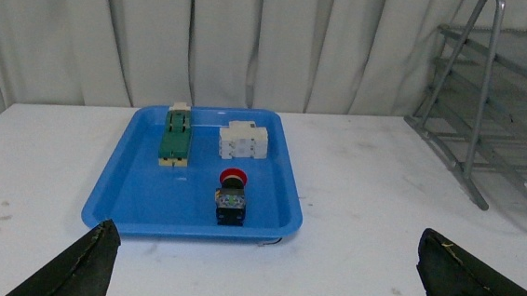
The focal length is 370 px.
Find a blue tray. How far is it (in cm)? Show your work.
Position in the image: (151, 199)
Opposite edges: (104, 169), (292, 176)
Span in the image = sqrt((292 - 104)^2 + (176 - 169)^2) = 188 px
Real span: about 26.1 cm
Distance from the camera = focal length * real span / span in the image = 370 * 26.1 / 188 = 51.4 cm
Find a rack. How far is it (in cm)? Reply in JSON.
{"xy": [472, 115], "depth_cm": 55.5}
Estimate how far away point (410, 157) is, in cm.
62.1
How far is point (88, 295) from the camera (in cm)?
8.4
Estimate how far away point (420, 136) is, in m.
0.685
